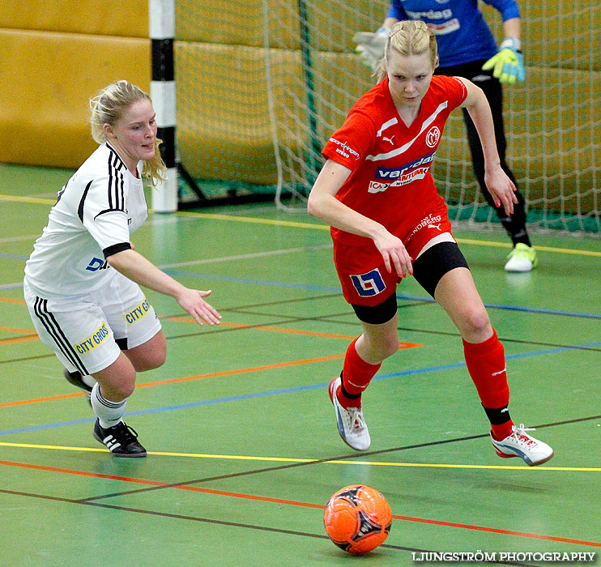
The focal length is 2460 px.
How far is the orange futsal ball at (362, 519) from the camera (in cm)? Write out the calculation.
Opposite edges: (357, 484), (357, 554)
Actual span ≈ 19.8 cm
Apparent span = 554 - 484 = 70 px
Distance from the camera = focal length × actual span / apparent span = 2460 × 19.8 / 70 = 695.8 cm
